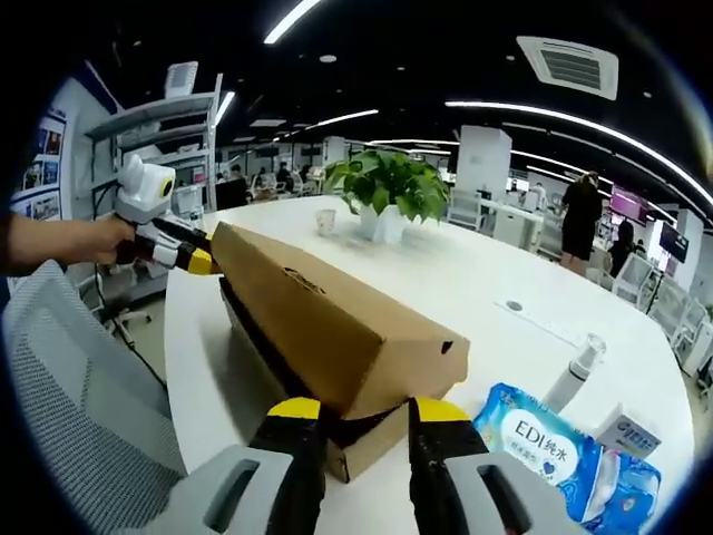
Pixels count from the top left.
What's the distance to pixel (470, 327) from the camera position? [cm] That's 37.3 cm.
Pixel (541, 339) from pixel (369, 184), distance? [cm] 57.7 cm
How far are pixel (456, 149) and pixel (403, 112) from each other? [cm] Roughly 168.1 cm in a straight line.
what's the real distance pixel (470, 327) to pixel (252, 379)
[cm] It's about 34.4 cm.
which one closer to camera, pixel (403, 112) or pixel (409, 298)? Pixel (409, 298) is in front.
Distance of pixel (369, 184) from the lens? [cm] It's about 62.6 cm away.
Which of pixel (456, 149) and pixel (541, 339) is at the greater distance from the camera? Probably pixel (456, 149).
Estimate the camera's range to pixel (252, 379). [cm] 24.8 cm from the camera.
